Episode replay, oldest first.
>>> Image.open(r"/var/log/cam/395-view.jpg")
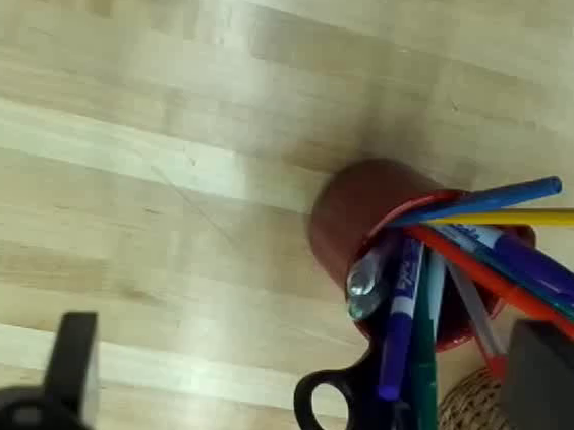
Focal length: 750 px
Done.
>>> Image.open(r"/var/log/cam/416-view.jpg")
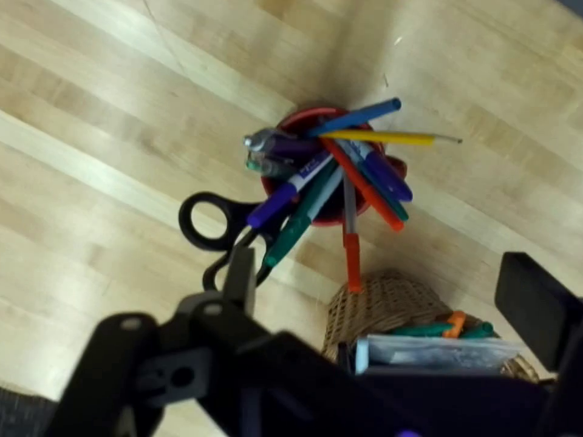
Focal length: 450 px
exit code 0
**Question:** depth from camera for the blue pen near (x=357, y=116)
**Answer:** 11.7 inches

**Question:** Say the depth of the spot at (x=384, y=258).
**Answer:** 17.1 inches

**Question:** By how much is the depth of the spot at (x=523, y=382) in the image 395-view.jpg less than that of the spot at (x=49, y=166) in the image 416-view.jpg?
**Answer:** 9.5 inches

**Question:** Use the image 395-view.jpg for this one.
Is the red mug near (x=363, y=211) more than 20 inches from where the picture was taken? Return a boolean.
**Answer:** false

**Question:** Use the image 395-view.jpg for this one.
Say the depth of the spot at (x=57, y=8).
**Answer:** 14.6 inches

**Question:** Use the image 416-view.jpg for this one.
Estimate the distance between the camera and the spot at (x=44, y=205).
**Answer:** 16.4 inches

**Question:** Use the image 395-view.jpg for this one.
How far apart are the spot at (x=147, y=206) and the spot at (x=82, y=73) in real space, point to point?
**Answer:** 3.2 inches

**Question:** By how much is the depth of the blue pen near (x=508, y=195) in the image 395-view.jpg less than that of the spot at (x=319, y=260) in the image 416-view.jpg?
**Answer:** 3.3 inches

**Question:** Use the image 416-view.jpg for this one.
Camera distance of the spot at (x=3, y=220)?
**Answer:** 16.6 inches

